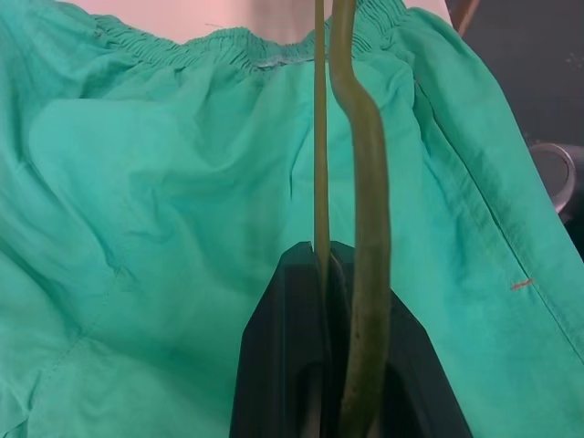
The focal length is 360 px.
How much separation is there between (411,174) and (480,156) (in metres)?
0.034

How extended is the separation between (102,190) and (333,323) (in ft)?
0.490

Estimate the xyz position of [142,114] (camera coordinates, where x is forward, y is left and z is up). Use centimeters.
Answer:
(18.4, 7.8, 5.5)

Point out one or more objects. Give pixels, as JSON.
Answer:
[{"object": "wire", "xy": [321, 136]}]

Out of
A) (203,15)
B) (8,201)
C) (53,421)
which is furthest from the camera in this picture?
(203,15)

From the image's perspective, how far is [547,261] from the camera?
0.506 feet

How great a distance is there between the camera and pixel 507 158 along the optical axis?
0.574ft

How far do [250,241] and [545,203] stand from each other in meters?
0.140

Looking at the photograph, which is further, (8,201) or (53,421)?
(8,201)

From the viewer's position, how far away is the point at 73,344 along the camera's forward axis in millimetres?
147

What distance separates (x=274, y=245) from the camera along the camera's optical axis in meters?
0.171

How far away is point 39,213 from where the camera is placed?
177 mm

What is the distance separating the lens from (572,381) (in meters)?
0.140

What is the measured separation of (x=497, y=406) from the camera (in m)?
0.142

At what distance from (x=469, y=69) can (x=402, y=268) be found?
12.3cm

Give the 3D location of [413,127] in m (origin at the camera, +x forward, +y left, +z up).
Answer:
(0.198, -0.067, 0.052)

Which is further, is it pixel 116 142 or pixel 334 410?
pixel 116 142

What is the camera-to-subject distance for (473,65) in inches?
7.84
